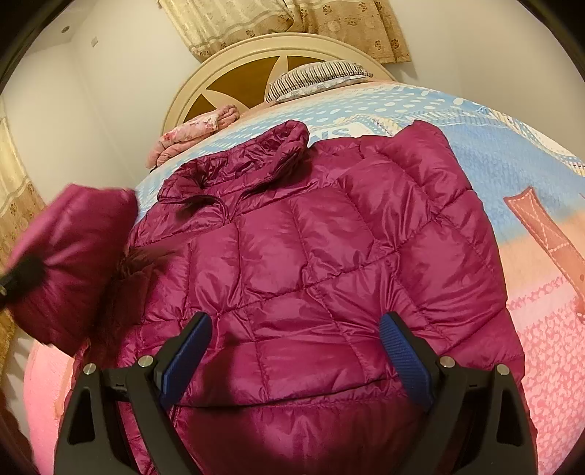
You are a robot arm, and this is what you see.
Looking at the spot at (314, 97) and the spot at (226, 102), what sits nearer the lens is the spot at (314, 97).
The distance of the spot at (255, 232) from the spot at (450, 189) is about 14.4 cm.
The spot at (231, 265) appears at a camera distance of 15.7 cm.
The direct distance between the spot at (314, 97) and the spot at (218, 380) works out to 107.8 cm.
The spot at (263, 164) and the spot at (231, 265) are 20.8 cm apart.
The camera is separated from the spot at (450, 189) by 11.6 cm.
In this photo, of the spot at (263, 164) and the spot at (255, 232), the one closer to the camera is the spot at (255, 232).
